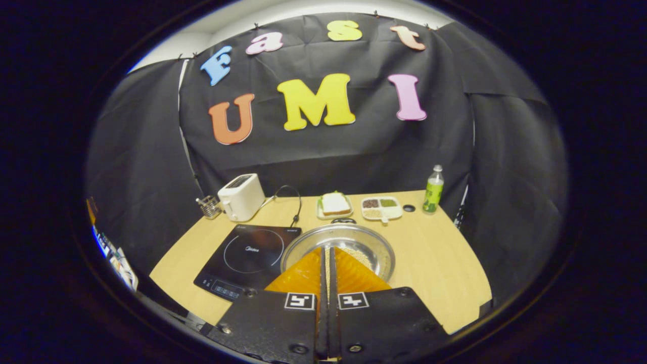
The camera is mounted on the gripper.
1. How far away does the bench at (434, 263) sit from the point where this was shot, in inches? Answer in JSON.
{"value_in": 13.2}
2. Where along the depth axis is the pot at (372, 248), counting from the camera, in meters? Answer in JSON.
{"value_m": 0.420}
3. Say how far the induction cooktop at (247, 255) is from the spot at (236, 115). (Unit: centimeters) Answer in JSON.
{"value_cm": 79.2}
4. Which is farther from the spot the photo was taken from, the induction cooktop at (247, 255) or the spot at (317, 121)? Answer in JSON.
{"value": "spot at (317, 121)"}
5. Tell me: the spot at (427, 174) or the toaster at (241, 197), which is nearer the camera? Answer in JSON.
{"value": "toaster at (241, 197)"}
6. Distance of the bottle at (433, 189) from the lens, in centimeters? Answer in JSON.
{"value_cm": 48.9}
